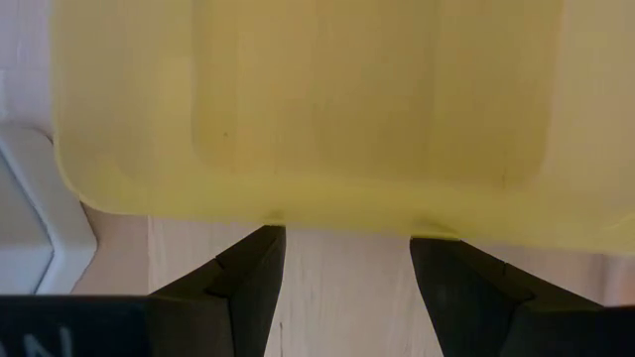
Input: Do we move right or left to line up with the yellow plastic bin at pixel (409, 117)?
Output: Right.
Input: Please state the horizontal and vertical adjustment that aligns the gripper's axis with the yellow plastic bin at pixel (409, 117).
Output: 1.2 inches to the right, 1.3 inches up.
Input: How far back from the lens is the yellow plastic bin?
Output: Approximately 5.8 inches.
